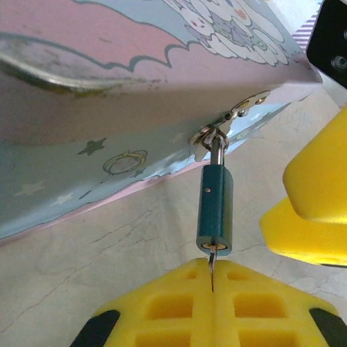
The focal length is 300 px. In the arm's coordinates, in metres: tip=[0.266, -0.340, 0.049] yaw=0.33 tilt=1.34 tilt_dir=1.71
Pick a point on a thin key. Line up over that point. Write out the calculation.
Thin key: at (211, 268)
Spot straight below the gripper: (213, 277)
Offset right in the picture ≈ -0.007 m
Offset up in the picture ≈ -0.003 m
Picture right, in the arm's axes = (cos(yaw), sin(yaw)) = (cos(0.33), sin(0.33)) = (0.946, 0.324)
Picture up, in the arm's axes = (-sin(yaw), cos(yaw)) = (-0.324, 0.946)
Move = offset right × picture right + offset up × picture up = -0.007 × (0.946, 0.324) + (-0.003) × (-0.324, 0.946) = (-0.006, -0.005) m
New position = tip + move = (0.266, -0.340) + (-0.006, -0.005) = (0.260, -0.345) m
Length of the move = √((-0.006)² + (-0.005)²) = 0.008 m
Lined up already (within 0.02 m)? 0.008 < 0.02, so yes
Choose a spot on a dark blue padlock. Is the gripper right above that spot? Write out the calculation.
Dark blue padlock: at (215, 209)
Spot straight below the gripper: (213, 277)
Offset right in the picture ≈ -0.010 m
Offset up in the picture ≈ 0.014 m
Picture right, in the arm's axes = (cos(yaw), sin(yaw)) = (cos(0.33), sin(0.33)) = (0.946, 0.324)
Picture up, in the arm's axes = (-sin(yaw), cos(yaw)) = (-0.324, 0.946)
Move = offset right × picture right + offset up × picture up = -0.010 × (0.946, 0.324) + 0.014 × (-0.324, 0.946) = (-0.014, 0.010) m
New position = tip + move = (0.266, -0.340) + (-0.014, 0.010) = (0.252, -0.330) m
Length of the move = √((-0.014)² + 0.010²) = 0.017 m
Lined up (within 0.02 m)? 0.017 < 0.02, so yes
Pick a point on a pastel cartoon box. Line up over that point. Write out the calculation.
Pastel cartoon box: at (85, 69)
Spot straight below the gripper: (213, 277)
Offset right in the picture ≈ -0.060 m
Offset up in the picture ≈ -0.002 m
Picture right, in the arm's axes = (cos(yaw), sin(yaw)) = (cos(0.33), sin(0.33)) = (0.946, 0.324)
Picture up, in the arm's axes = (-sin(yaw), cos(yaw)) = (-0.324, 0.946)
Move = offset right × picture right + offset up × picture up = -0.060 × (0.946, 0.324) + (-0.002) × (-0.324, 0.946) = (-0.056, -0.021) m
New position = tip + move = (0.266, -0.340) + (-0.056, -0.021) = (0.210, -0.361) m
Length of the move = √((-0.056)² + (-0.021)²) = 0.060 m
Lined up already (within 0.02 m)? 0.060 ≥ 0.02, so no
